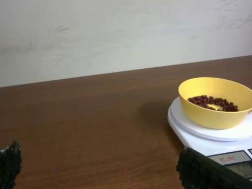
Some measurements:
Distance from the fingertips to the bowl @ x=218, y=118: 24.8cm.
